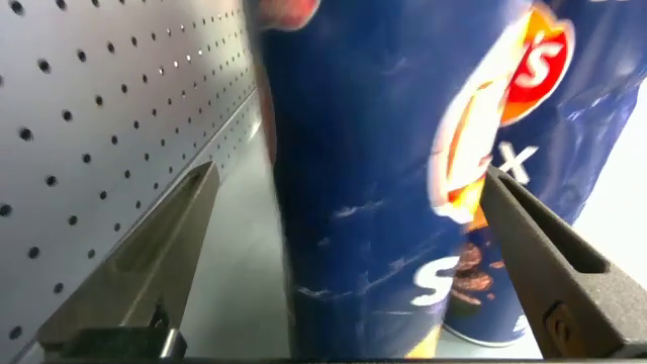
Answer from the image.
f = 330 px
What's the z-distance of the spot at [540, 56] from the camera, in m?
0.122 metres.
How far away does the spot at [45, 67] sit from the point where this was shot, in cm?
19.7 centimetres.
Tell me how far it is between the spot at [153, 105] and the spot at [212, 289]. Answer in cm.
16.8 centimetres.
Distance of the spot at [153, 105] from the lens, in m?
0.295 metres.
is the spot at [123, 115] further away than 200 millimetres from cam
Yes.
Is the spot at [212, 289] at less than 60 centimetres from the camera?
Yes.
